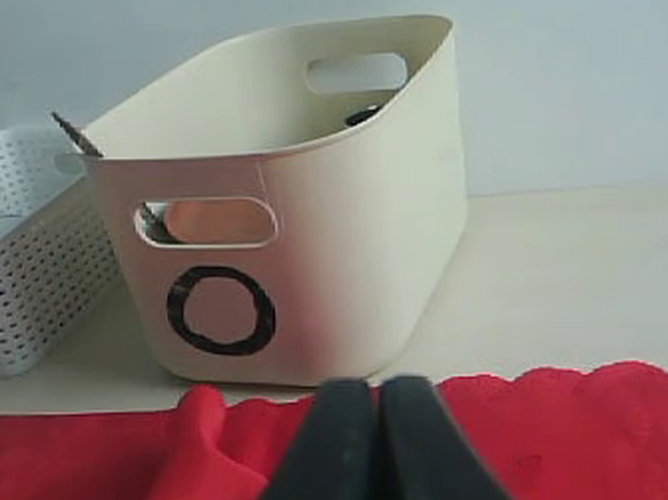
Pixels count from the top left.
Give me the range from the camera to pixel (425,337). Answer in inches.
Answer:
21.4
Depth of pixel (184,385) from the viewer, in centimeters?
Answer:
55.7
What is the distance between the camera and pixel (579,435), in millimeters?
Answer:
427
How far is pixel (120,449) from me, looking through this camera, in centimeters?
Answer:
49.4
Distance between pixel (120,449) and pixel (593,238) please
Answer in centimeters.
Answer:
30.9
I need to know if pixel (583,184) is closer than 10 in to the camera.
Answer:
no
